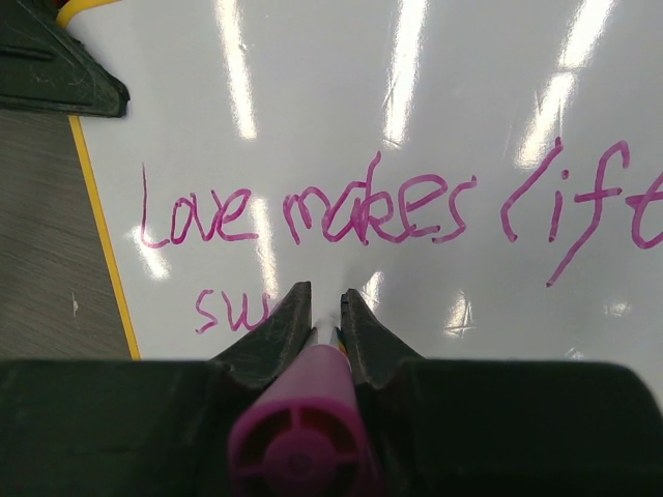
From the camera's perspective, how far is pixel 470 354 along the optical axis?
185 millimetres

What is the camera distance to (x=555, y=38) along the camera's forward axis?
0.465 ft

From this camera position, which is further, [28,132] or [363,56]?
[28,132]

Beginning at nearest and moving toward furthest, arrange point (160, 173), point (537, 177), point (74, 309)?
1. point (537, 177)
2. point (160, 173)
3. point (74, 309)

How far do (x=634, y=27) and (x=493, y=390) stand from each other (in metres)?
0.159

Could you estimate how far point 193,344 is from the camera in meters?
0.235

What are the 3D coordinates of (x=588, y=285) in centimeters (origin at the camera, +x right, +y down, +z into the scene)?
(10.3, 1.5, 16.2)

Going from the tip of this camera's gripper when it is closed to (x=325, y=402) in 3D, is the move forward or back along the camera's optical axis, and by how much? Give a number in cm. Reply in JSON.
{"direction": "back", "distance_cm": 9.2}

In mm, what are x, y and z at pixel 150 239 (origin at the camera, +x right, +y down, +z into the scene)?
(-100, -5, 222)

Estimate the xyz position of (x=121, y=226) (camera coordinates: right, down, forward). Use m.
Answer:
(-0.118, -0.012, 0.225)

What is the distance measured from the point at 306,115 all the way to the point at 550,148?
3.91 inches

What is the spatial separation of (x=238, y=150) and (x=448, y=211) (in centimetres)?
10.0

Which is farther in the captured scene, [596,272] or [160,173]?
[160,173]

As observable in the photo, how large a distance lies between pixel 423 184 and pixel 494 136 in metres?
0.033

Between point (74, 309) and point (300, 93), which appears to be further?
point (74, 309)

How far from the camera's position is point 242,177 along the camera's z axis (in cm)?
19.5

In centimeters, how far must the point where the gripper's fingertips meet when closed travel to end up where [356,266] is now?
4.4

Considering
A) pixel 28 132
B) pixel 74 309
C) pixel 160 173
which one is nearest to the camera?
pixel 160 173

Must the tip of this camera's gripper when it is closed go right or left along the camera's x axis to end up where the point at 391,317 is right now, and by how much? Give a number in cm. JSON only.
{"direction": "right", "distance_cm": 3.0}

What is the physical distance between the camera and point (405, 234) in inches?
7.05

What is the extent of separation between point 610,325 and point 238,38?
0.646 ft

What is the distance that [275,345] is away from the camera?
91 mm

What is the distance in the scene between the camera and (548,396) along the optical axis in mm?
33

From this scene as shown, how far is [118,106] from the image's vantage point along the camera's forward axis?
197mm

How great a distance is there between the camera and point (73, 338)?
1.202 feet

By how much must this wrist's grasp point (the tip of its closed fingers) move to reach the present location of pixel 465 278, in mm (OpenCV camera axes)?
(61, -5, 27)
